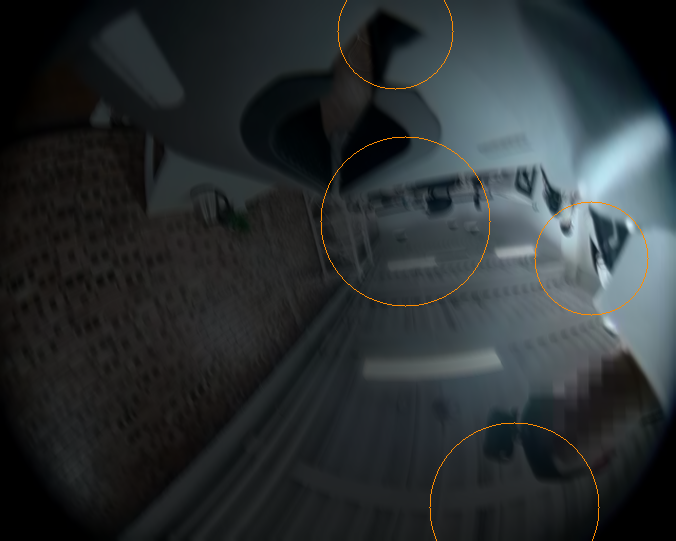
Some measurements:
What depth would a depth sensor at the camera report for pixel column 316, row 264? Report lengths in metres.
About 2.43 m from the camera.
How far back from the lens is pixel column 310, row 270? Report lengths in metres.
Maybe 2.26 m.
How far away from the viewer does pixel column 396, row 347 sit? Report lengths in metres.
Estimated at 1.94 m.
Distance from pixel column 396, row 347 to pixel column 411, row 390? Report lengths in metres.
Best guess: 0.60 m.
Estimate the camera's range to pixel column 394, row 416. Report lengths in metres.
1.19 m from the camera.
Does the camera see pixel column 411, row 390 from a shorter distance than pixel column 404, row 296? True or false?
True
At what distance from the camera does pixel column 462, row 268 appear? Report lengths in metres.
The camera is 4.04 m from pixel column 462, row 268.
